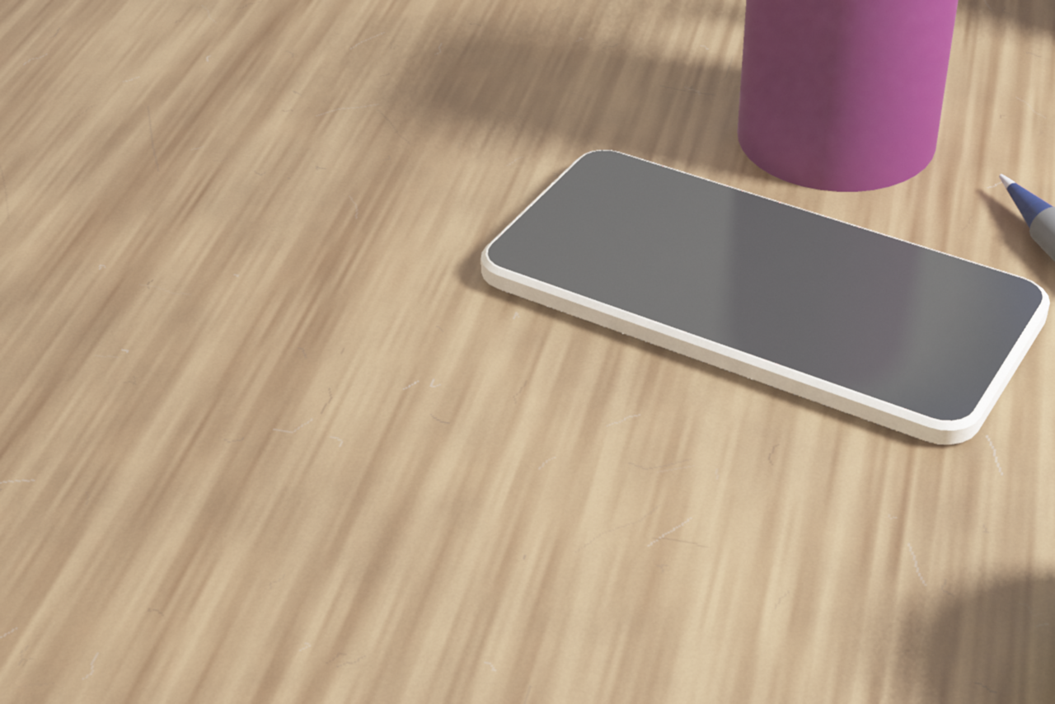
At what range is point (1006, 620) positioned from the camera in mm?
447

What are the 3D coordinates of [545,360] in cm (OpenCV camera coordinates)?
(0.5, 0.2, 52.6)

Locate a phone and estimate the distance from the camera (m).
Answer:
(773,293), 0.535 m

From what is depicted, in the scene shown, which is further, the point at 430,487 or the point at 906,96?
the point at 906,96

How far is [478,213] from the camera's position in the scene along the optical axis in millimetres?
583

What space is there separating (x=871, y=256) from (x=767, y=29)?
0.079 metres

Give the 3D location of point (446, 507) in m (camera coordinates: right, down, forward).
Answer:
(-0.021, 0.040, 0.480)

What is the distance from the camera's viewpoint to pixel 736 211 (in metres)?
0.567

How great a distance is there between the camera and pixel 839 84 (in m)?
0.565

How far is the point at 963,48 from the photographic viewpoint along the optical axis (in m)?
0.658

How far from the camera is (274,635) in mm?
447

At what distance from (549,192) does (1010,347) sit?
150 millimetres

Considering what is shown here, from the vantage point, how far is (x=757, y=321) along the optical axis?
0.525m

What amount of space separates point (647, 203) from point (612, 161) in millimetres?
26

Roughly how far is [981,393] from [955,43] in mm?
204

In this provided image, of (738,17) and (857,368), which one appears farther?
(738,17)

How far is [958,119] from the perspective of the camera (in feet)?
2.038
